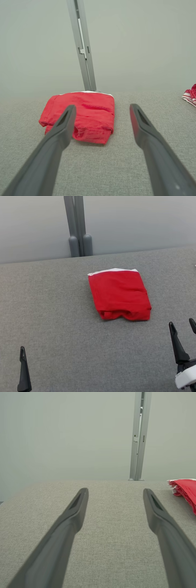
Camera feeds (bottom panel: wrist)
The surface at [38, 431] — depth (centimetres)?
74.9 cm.
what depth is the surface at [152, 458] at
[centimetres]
76.2 cm.
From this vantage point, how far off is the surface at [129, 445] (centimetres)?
74.0 cm.
